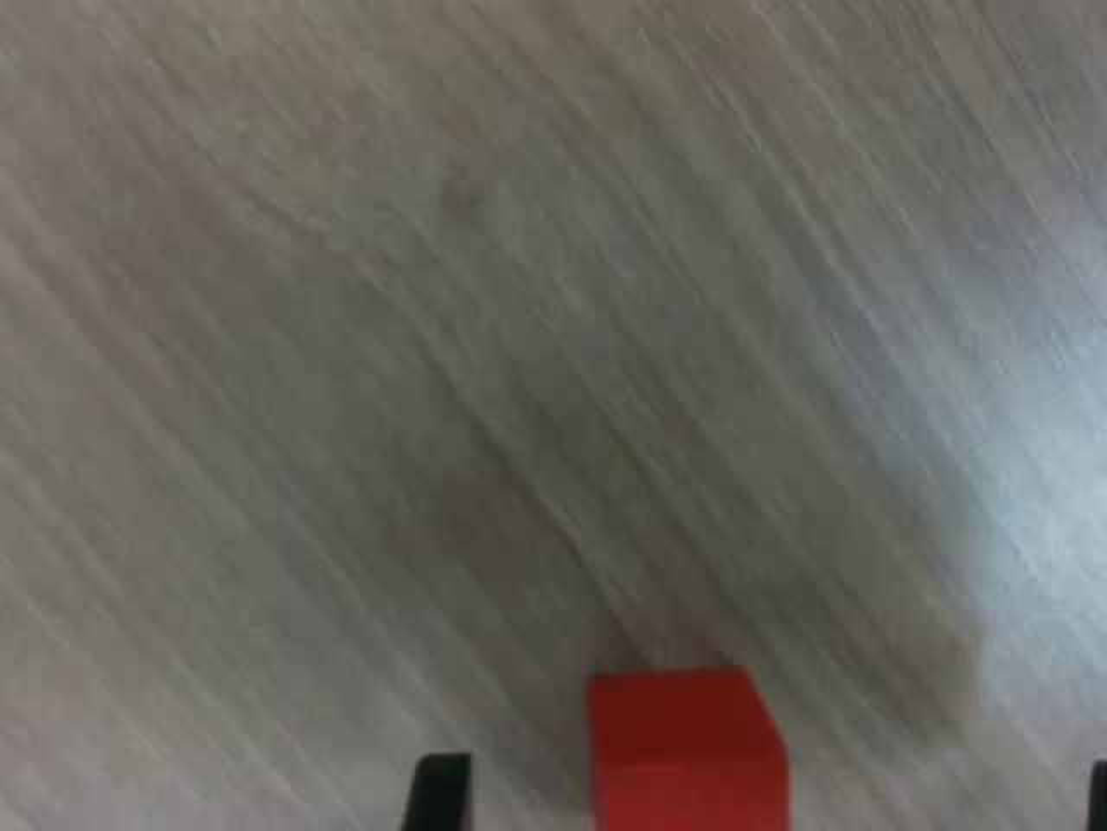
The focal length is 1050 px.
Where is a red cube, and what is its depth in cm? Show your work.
Position in the image: (689, 757)
Edges: (594, 750), (784, 750)
Size in pixels = 784 − 594 = 190 px
Real size ≈ 2.6 cm
Distance = focal length × real size ÷ size in pixels = 1050 × 2.6 ÷ 190 = 14.4 cm
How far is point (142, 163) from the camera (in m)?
0.15
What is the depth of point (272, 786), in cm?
16.9
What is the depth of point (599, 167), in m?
0.15
